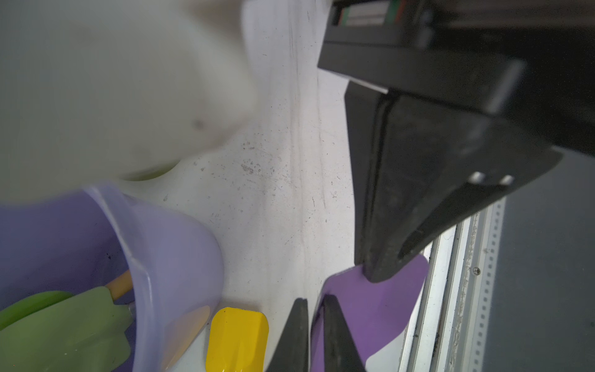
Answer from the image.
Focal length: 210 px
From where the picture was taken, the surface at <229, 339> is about 0.243m away.
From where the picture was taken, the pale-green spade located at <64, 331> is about 0.172m away.
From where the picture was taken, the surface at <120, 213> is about 0.109m away.
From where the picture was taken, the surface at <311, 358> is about 0.060m away.
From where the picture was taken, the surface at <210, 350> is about 0.241m away.
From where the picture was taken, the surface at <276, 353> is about 0.062m away.
